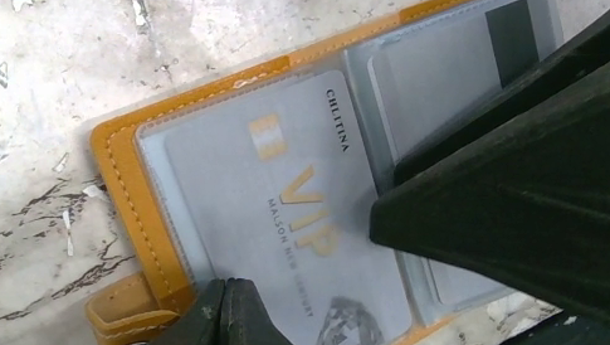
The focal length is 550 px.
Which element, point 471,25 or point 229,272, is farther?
point 471,25

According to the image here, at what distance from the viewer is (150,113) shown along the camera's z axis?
0.141 meters

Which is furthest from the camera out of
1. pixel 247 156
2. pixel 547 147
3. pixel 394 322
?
pixel 394 322

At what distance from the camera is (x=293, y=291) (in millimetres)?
157

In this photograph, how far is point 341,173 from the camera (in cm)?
16.0

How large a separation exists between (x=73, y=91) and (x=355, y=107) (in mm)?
77

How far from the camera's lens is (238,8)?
0.501 feet

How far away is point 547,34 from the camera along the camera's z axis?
18.7 cm

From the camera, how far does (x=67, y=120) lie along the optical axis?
0.133 metres

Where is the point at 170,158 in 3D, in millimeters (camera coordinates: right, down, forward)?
(-35, -4, 139)

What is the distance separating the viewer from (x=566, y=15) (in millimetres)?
211

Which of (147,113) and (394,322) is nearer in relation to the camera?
(147,113)

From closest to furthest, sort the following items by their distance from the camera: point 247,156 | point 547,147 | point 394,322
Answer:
point 547,147 → point 247,156 → point 394,322

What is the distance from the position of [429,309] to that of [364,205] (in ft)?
0.147

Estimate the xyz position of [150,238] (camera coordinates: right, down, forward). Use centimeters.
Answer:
(-4.1, 1.7, 13.9)

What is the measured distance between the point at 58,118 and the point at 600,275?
13.3 cm

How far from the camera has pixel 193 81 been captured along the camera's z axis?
148mm

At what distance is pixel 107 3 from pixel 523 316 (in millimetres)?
182

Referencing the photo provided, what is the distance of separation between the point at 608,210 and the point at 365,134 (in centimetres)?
6.7

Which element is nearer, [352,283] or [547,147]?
[547,147]

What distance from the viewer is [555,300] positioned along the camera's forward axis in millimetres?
128

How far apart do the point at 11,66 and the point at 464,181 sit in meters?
0.111

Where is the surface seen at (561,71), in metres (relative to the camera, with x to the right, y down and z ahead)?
(0.062, -0.024, 0.142)
